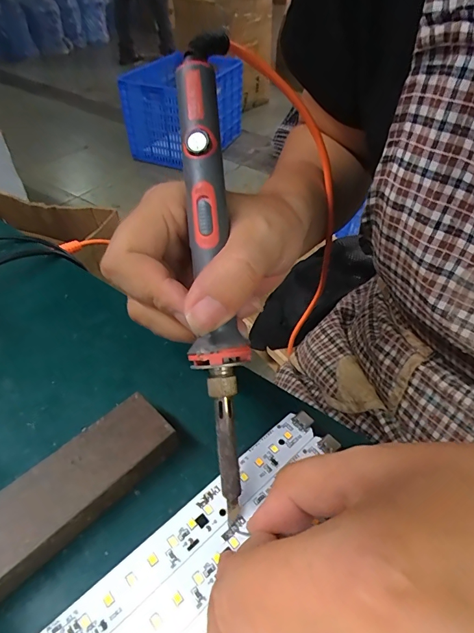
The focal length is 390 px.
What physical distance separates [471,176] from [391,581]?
187mm

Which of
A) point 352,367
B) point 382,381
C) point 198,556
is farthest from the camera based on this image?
point 352,367

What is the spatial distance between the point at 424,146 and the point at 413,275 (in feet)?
0.236

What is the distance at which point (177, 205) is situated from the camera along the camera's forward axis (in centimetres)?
17.7

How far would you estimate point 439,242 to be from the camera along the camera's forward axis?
0.213 m

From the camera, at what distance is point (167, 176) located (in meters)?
2.759

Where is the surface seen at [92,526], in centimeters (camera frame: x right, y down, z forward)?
(-6.5, 9.5, 17.4)

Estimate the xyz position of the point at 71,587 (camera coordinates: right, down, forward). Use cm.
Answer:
(-6.8, 11.2, 16.0)

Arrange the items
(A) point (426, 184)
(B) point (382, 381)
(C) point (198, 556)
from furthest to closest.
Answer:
(B) point (382, 381) → (A) point (426, 184) → (C) point (198, 556)

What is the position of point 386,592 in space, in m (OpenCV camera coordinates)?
(0.032, 0.059, 0.083)

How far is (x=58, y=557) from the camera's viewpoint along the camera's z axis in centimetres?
16.6

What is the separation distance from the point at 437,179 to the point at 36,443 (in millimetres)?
251

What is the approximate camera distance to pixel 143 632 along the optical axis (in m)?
0.143

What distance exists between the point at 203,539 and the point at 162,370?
0.097 m

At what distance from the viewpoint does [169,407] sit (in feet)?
0.711

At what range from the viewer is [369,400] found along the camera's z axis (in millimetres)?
306

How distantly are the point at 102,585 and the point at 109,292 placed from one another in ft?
0.589

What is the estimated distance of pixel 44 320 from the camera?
0.258 metres

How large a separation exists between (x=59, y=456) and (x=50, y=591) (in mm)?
52

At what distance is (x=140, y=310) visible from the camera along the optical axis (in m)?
0.175

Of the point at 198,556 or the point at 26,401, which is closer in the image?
the point at 198,556

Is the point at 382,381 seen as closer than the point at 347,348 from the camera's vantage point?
Yes

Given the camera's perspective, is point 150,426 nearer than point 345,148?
Yes
